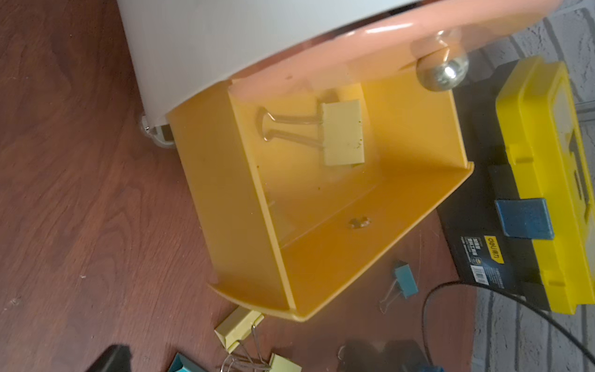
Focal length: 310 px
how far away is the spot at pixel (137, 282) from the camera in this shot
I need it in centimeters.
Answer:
25.7 cm.
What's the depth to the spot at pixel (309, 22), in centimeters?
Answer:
10.5 cm.
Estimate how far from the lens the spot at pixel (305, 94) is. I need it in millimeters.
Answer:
254 mm.
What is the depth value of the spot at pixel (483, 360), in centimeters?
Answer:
73.3 cm.
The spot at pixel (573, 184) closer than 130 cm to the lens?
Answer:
Yes.
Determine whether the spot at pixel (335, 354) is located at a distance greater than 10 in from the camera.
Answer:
Yes.
